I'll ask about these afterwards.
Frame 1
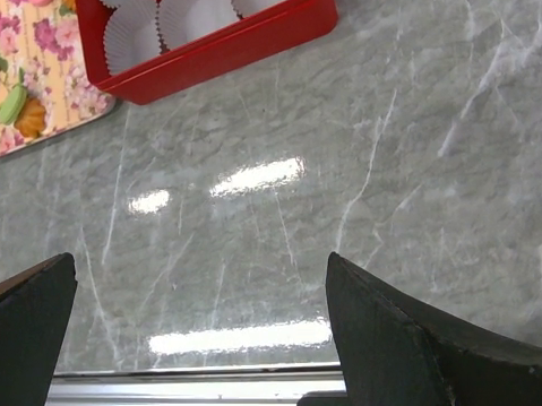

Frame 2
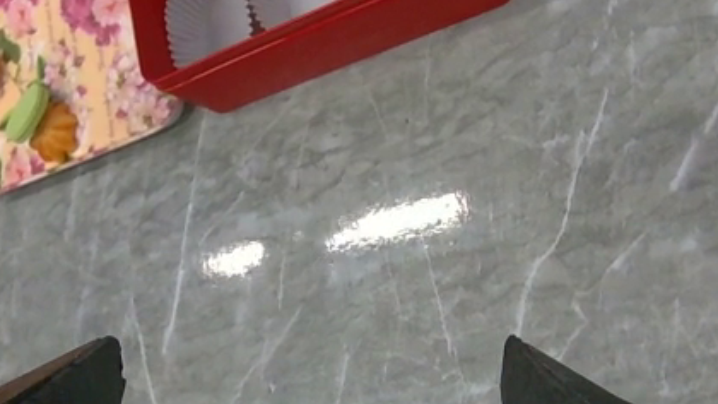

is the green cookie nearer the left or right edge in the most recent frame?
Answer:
Left.
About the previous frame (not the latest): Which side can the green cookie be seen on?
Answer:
Left.
